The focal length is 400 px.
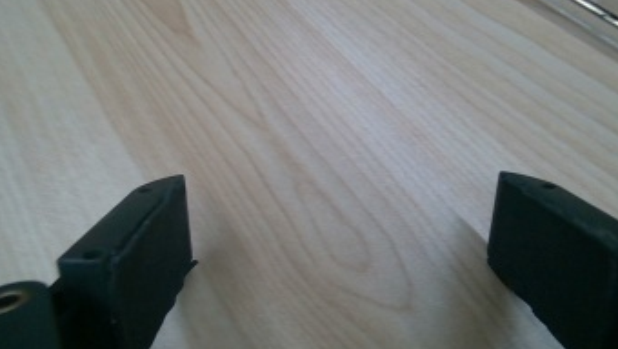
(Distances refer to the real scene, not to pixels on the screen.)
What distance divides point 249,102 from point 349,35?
4.6cm

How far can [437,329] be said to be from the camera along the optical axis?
98mm

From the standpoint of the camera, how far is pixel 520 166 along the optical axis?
0.384 feet

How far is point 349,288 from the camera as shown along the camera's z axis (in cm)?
10.3

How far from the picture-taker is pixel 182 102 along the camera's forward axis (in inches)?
5.16

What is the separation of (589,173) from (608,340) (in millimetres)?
69

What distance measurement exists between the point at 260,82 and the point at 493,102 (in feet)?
0.252

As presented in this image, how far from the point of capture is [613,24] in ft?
0.435

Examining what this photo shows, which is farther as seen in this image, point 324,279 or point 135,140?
point 135,140

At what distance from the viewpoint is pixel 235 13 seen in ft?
0.492

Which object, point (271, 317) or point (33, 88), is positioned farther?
point (33, 88)

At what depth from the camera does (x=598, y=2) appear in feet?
0.477

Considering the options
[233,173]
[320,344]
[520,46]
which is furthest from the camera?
[520,46]

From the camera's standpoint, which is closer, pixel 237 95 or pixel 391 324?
pixel 391 324

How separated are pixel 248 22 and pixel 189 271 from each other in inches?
3.69

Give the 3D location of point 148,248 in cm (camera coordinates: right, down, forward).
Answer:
(-2.8, 1.3, 7.0)

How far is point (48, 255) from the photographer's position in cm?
10.8

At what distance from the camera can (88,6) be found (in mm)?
154

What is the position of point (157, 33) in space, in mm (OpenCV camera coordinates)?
(-57, -53, 146)

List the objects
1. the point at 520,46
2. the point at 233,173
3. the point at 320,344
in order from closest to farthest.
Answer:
the point at 320,344, the point at 233,173, the point at 520,46

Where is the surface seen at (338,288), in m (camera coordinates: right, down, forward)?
(0.008, 0.029, 0.103)

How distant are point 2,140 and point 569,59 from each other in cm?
19.2

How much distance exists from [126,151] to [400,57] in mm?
97
